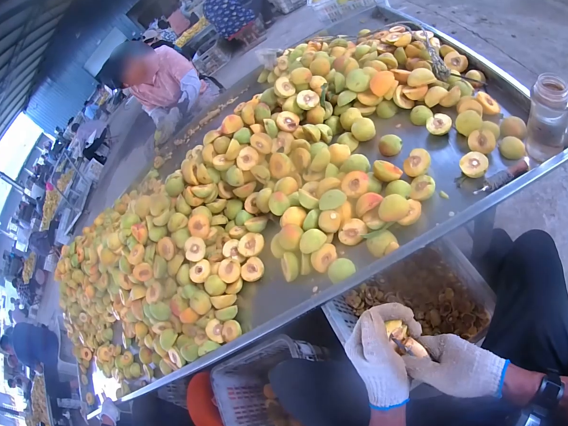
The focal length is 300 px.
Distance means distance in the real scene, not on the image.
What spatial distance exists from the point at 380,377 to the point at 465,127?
1.858 feet

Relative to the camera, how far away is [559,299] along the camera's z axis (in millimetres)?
285

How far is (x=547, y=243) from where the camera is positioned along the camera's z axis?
1.030ft

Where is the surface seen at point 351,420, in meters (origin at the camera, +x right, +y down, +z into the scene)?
(0.096, 0.364, 0.415)

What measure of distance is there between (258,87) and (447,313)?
3.932 feet

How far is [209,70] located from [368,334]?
3.370 metres

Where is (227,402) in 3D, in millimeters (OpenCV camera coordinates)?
(-227, 590, 804)

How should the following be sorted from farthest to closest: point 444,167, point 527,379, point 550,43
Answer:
1. point 550,43
2. point 444,167
3. point 527,379

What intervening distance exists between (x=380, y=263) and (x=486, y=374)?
0.963 ft

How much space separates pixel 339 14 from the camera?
1210 mm

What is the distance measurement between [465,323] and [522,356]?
346mm

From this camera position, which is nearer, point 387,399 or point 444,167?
point 387,399

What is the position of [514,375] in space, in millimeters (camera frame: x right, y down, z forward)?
(262, 193, 228)

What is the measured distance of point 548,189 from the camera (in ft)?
2.441

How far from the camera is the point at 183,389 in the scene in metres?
1.087

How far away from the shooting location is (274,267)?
72.1 centimetres

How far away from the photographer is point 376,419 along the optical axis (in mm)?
299

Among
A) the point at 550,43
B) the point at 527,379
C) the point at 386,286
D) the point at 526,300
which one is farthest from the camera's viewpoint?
the point at 550,43

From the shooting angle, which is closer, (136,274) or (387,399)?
(387,399)

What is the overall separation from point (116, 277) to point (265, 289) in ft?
1.951

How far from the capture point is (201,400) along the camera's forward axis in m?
0.880

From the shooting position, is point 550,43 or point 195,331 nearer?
point 195,331

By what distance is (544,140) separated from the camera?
0.413 metres
